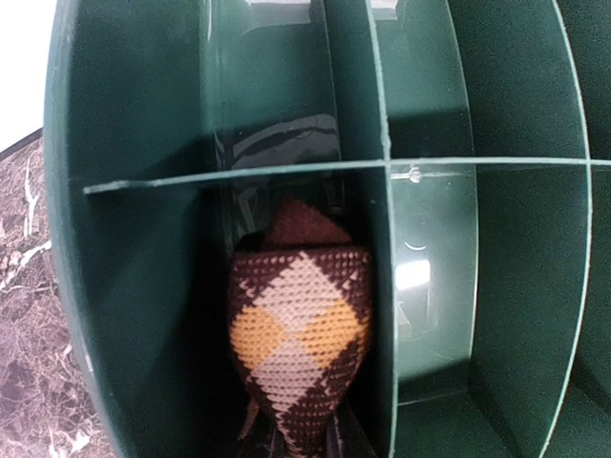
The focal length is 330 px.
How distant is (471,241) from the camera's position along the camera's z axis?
135 mm

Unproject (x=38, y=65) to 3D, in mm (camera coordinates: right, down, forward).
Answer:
(-195, -124, 171)

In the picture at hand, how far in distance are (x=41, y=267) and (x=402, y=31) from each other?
0.822 feet

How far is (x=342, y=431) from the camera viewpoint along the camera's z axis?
63 mm

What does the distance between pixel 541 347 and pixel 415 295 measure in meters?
0.062

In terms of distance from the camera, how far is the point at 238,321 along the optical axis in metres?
0.067

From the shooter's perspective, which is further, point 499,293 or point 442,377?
point 442,377

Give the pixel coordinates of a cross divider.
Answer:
(240,177)

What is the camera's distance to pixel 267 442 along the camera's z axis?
0.208 ft

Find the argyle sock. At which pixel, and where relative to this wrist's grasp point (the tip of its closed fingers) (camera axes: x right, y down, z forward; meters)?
(301, 348), offset (-0.002, -0.030, -0.028)

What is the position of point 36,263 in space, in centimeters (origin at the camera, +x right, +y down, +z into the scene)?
(-17.4, 2.3, 16.9)

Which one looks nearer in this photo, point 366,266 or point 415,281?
point 366,266

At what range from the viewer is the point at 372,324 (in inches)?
2.90

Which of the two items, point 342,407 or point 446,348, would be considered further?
point 446,348

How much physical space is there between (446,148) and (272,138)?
0.250ft

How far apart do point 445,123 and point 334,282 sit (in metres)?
0.105

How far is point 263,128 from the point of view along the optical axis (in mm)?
135

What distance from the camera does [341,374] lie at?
66mm

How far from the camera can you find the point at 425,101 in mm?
131
